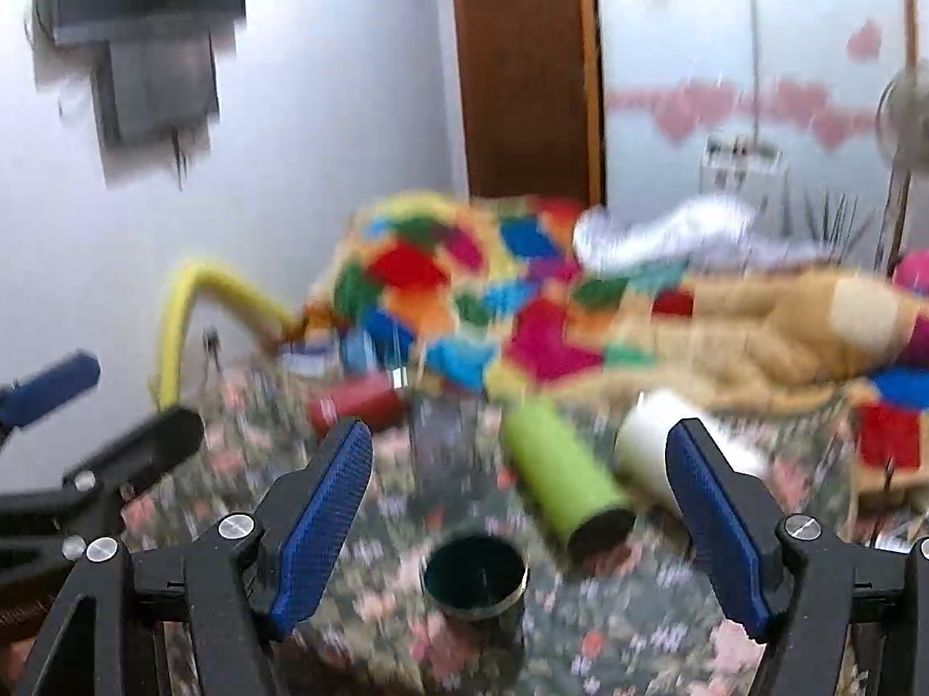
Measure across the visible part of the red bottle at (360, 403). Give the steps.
True size ≈ 6.2 cm
Edge pixels: (352, 379), (370, 430)
Size in pixels = √((370 − 352)² + (430 − 379)²) = 54 px
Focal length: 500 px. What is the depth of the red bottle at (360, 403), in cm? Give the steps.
Distance = focal length × true size / size in pixels = 500 × 6.2 / 54 = 57.4 cm
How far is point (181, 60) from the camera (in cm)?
108.0
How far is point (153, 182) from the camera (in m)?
1.145
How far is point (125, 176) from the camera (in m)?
1.043
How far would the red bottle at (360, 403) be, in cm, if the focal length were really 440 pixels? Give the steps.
Distance = focal length × true size / size in pixels = 440 × 6.2 / 54 = 50.5 cm
